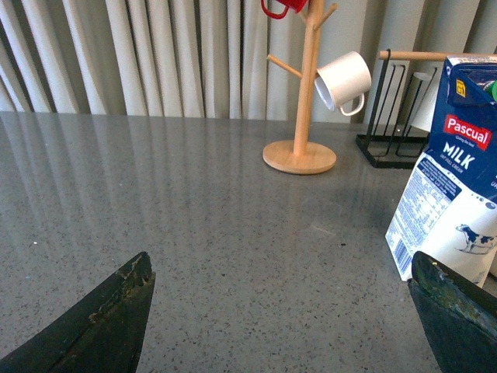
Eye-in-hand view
1. Quick check: the milk at pixel (454, 179) or the wooden mug tree at pixel (303, 86), which is closer to the claw? Reply in plain English.
The milk is closer.
2. State the lateral offset of the small white cup at pixel (343, 80) with respect to the gripper tips. Reply in plain English.
Roughly 0.132 meters right.
3. Need depth of the small white cup at pixel (343, 80) from the camera. Reply in plain English.
Maybe 0.456 meters.
